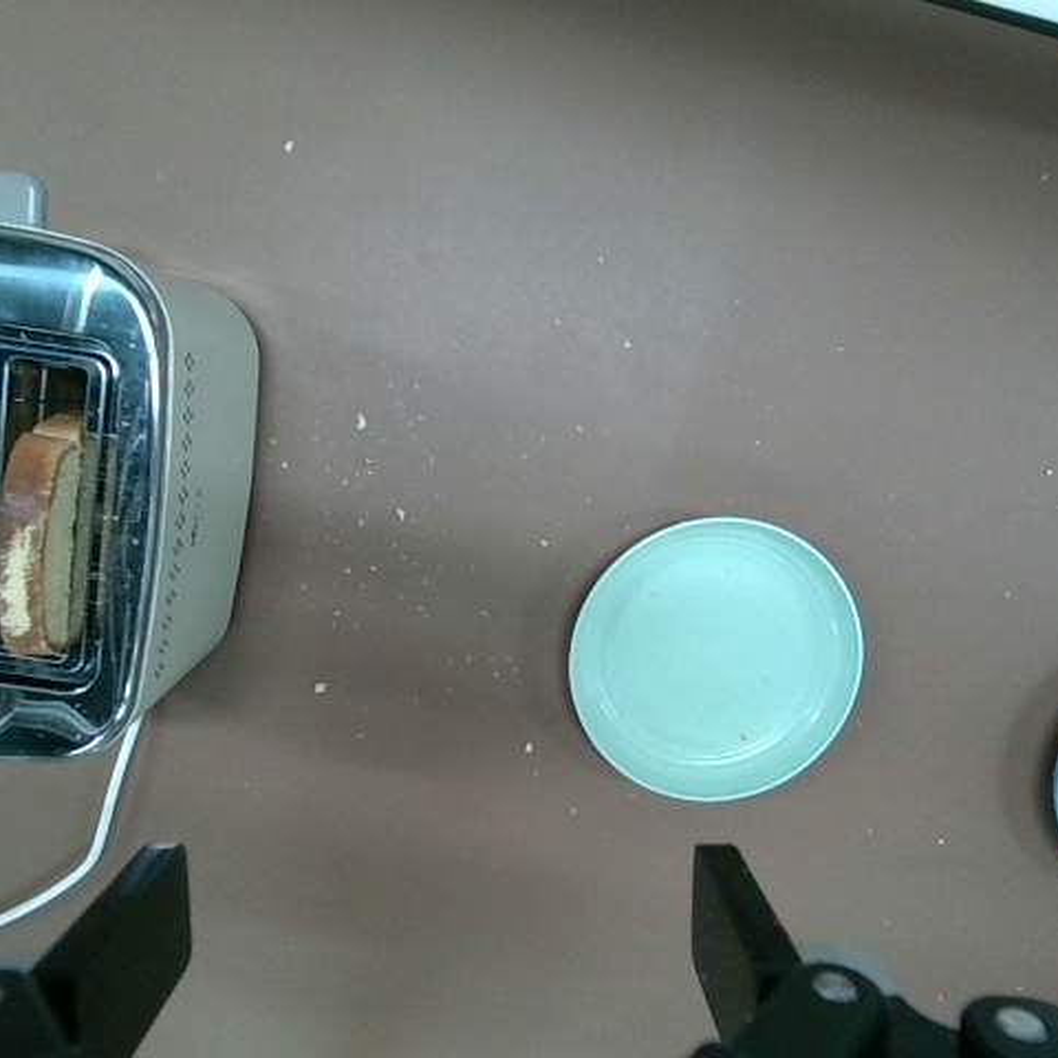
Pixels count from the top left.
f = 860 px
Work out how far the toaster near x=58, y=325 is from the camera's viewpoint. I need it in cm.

37 cm

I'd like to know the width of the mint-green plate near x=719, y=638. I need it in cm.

20 cm

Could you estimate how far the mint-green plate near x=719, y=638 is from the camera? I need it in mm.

590 mm

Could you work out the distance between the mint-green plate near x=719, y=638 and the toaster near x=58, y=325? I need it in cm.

44 cm

